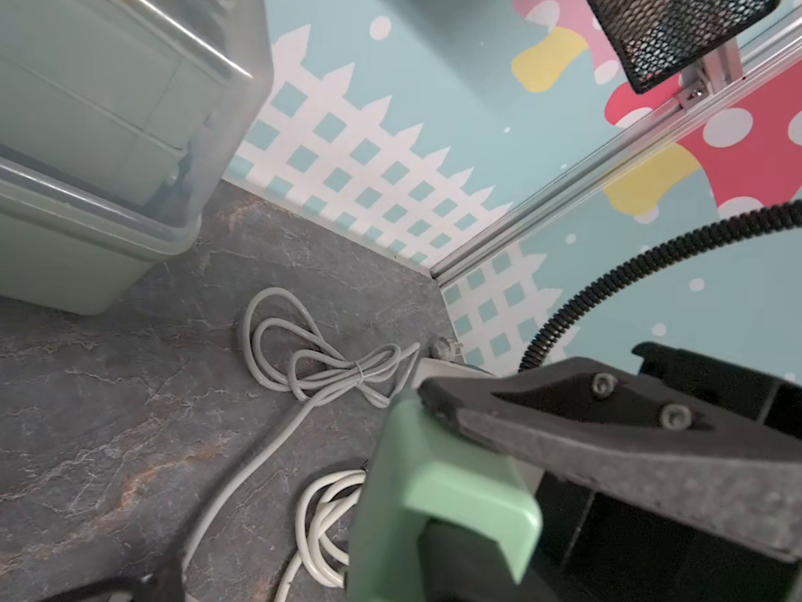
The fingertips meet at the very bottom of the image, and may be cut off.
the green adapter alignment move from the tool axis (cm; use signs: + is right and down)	(+1.9, -3.0)
